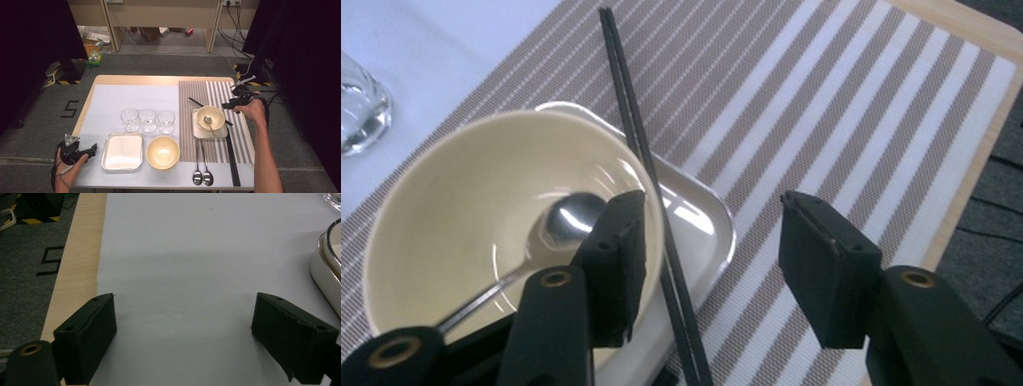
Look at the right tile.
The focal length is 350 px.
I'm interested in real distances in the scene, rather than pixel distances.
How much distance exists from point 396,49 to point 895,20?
36.6 centimetres

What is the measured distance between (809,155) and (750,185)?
45 millimetres

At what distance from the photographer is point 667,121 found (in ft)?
0.763

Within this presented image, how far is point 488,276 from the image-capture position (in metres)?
0.187

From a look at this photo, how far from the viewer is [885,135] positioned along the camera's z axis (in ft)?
0.750

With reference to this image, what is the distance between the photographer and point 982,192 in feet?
2.931

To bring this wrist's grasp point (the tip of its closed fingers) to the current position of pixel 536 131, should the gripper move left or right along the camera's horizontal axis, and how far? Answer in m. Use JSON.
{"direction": "left", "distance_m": 0.077}

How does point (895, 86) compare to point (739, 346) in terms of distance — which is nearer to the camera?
point (739, 346)

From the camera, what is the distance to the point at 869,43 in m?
0.249

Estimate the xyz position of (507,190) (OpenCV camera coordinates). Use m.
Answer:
(-0.092, -0.001, 0.185)

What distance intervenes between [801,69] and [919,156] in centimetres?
9.6

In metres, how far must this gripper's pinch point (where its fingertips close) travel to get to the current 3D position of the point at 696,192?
0.098

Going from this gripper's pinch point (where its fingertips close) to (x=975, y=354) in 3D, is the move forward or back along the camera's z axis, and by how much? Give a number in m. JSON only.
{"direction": "back", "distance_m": 0.062}

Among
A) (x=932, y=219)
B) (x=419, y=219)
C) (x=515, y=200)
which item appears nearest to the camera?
(x=419, y=219)

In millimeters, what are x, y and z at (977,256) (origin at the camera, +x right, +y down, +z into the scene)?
(721, 155, 846)

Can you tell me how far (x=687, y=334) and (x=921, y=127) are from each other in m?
0.201

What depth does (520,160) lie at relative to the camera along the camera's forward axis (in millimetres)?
177

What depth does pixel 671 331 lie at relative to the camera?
19.3cm

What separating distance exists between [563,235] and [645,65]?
0.135 metres

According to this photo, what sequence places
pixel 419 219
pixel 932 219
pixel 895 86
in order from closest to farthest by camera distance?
pixel 419 219 → pixel 932 219 → pixel 895 86

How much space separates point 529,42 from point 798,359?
273 millimetres

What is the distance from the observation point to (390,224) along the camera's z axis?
147mm

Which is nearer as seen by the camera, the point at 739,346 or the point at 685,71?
the point at 739,346

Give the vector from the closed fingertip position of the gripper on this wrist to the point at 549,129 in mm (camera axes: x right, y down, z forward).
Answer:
(-71, -36, 51)

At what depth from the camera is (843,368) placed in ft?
0.621

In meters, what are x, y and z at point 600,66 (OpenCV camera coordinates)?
(-0.057, -0.089, 0.245)

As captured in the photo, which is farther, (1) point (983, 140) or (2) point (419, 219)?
(1) point (983, 140)
